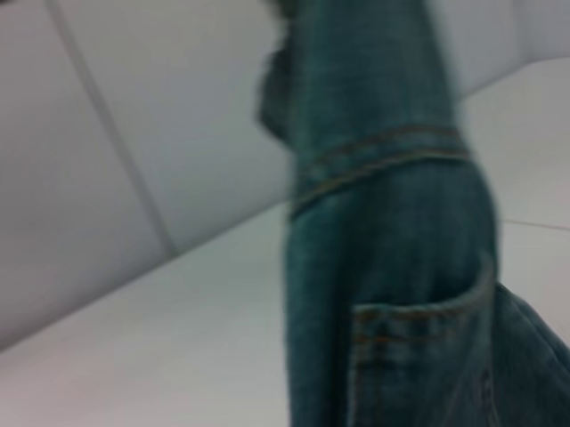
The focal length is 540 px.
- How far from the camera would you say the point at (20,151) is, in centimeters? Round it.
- ~54 cm
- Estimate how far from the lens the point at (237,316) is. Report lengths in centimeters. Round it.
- ~47 cm
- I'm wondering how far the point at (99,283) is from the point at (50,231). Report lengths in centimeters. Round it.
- ~8 cm
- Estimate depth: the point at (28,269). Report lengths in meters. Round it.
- ~0.57 m
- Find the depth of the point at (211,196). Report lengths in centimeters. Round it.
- ~67 cm
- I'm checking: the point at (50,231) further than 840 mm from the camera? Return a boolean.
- false
